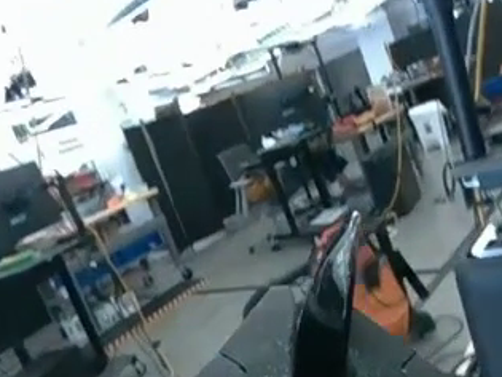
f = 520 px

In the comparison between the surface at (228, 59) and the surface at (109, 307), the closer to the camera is the surface at (109, 307).
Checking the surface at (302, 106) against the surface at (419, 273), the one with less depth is the surface at (419, 273).
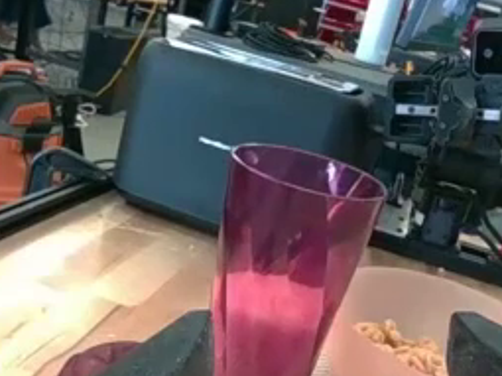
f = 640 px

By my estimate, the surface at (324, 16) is 5.34 metres from the camera.
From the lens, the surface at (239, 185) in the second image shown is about 0.34 metres away.
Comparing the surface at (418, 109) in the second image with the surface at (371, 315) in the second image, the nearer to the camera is the surface at (371, 315) in the second image.
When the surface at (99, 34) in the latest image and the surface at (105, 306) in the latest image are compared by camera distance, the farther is the surface at (99, 34) in the latest image.
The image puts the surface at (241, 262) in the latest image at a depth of 0.34 metres.
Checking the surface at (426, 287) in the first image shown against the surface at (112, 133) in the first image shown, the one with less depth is the surface at (426, 287) in the first image shown.
